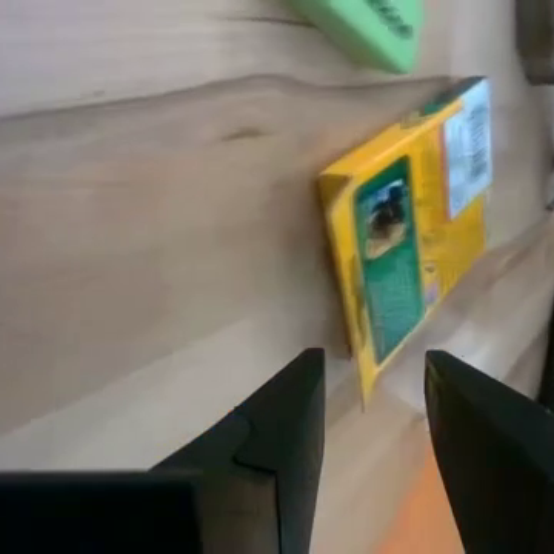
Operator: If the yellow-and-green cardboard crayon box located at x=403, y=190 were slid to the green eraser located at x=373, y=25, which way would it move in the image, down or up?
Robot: up
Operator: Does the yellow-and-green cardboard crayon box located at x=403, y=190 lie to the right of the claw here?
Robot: yep
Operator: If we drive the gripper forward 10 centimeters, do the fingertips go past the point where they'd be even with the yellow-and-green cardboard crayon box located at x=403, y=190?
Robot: yep
